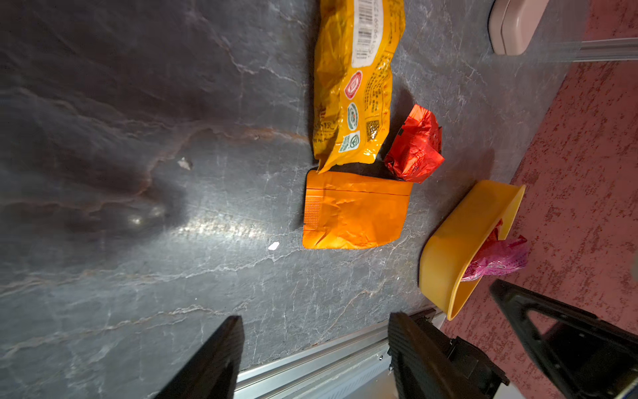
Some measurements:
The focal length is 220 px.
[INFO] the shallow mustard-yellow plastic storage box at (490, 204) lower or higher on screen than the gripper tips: higher
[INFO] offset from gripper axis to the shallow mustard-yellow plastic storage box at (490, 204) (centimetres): right by 28; down by 8
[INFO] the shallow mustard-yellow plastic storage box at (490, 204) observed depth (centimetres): 36
